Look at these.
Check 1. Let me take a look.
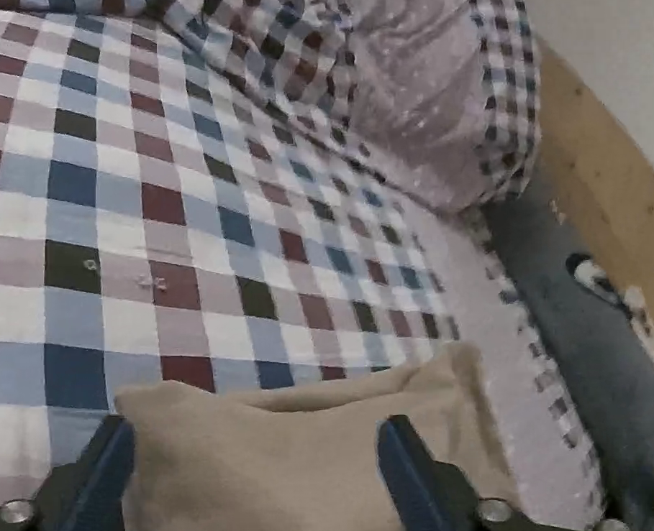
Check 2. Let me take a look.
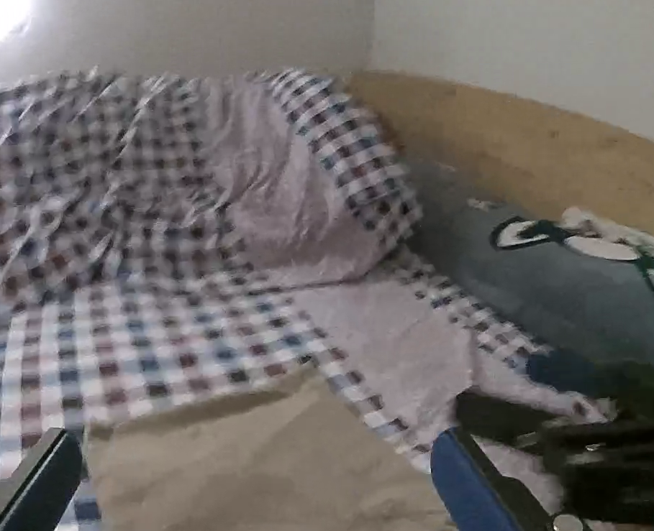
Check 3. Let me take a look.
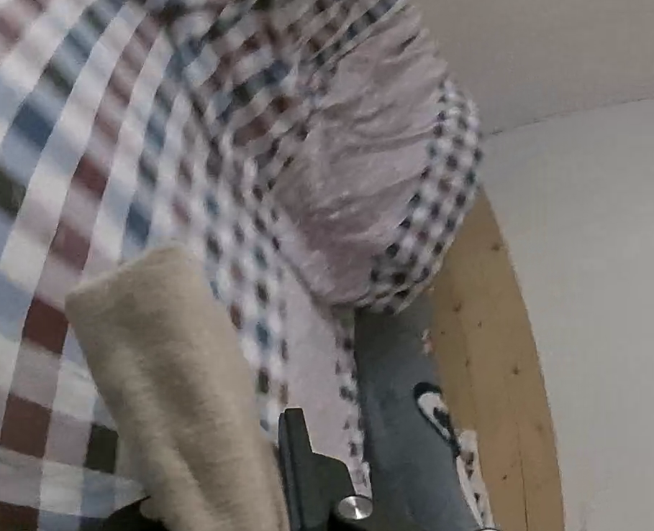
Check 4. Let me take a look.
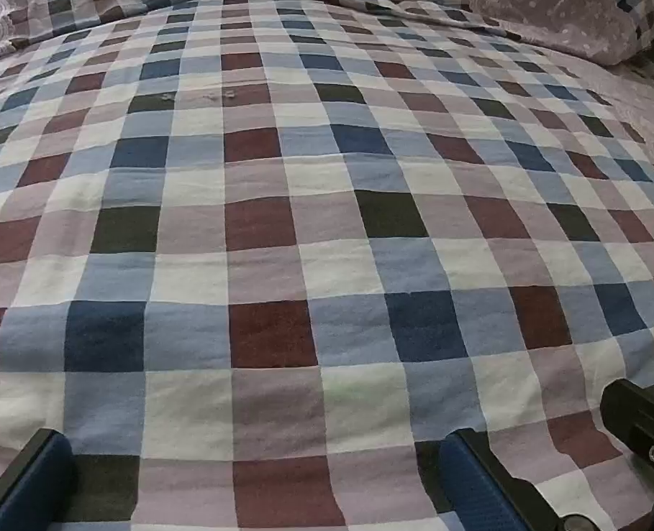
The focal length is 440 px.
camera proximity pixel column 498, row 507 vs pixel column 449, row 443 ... pixel column 498, row 507
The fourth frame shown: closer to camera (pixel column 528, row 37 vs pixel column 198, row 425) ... pixel column 198, row 425
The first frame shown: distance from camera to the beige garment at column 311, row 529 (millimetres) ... 145
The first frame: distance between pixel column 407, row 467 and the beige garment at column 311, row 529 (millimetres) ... 81
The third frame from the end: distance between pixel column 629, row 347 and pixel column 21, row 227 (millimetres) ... 964
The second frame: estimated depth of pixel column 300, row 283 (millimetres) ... 767
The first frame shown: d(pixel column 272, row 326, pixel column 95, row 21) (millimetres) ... 287
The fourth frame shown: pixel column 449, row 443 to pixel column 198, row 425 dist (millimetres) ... 65
